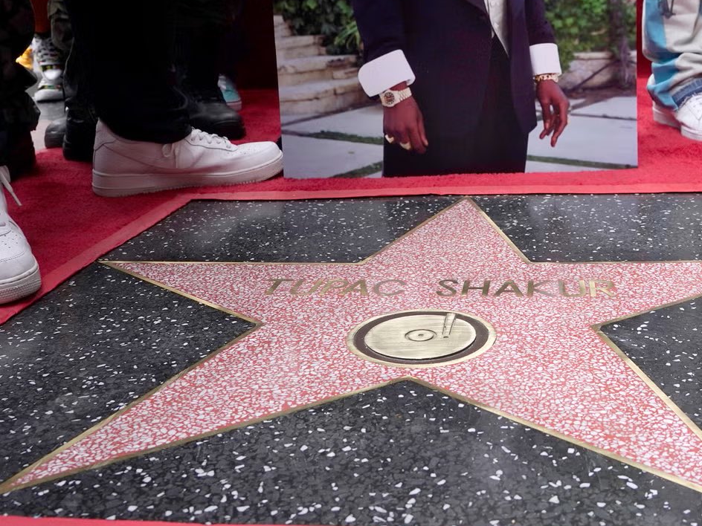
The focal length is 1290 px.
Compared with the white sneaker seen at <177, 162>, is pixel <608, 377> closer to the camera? yes
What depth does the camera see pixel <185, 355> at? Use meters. About 1.555 meters.
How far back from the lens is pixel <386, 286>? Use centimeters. It's 169.7 centimeters away.
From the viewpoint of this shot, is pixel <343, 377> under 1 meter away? no
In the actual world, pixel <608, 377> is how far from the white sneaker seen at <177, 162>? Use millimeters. Looks like 946 millimeters.
